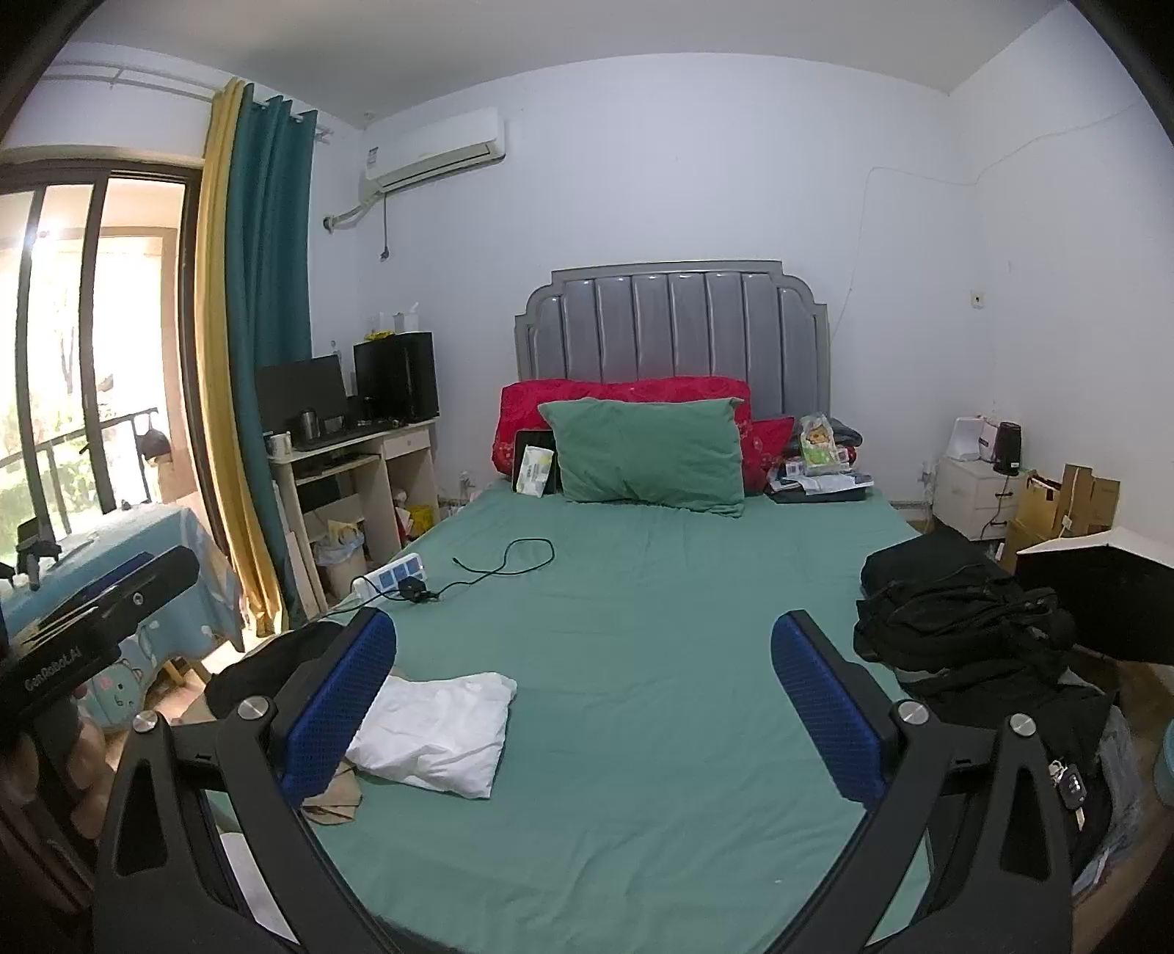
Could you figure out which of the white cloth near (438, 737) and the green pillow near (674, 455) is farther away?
the green pillow
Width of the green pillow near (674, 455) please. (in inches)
approx. 12.4 inches
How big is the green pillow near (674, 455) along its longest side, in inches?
approx. 23.8 inches
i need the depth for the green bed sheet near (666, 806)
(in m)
approx. 0.443 metres
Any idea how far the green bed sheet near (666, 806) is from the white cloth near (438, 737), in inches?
approx. 12.0 inches
